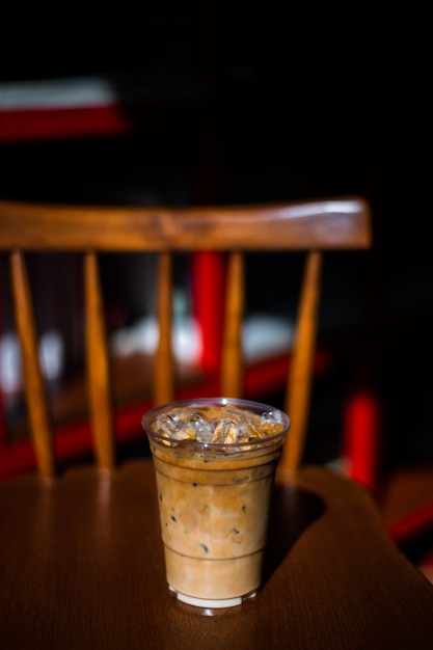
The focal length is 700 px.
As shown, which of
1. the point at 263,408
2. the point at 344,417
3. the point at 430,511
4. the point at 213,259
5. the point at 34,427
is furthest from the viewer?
the point at 344,417

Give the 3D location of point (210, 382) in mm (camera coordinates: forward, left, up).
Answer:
(1851, 16, -152)

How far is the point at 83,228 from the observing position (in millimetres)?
1023

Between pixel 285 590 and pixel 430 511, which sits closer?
pixel 285 590

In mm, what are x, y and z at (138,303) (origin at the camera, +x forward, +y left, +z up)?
(2236, 249, 68)

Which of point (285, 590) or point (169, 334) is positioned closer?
point (285, 590)

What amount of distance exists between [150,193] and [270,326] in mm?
551

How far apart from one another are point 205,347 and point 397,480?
1.03 m

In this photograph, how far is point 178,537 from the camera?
1.96 ft

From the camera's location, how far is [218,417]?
63 centimetres

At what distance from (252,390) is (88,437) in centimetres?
48

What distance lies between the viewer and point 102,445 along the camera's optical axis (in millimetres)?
1006

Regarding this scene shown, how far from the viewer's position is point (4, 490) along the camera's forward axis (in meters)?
0.89

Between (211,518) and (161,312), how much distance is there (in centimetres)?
51

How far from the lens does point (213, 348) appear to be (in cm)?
189

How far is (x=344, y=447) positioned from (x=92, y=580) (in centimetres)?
203

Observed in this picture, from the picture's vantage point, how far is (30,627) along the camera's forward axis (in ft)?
1.92

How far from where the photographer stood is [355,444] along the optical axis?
232cm

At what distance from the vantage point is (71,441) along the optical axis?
162 centimetres

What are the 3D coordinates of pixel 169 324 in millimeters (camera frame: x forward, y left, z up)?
(1056, 70, 1)

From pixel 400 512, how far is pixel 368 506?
1.57 meters

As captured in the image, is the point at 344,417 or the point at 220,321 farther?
the point at 344,417

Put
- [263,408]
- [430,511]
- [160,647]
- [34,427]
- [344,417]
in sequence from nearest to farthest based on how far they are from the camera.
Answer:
[160,647] < [263,408] < [34,427] < [430,511] < [344,417]
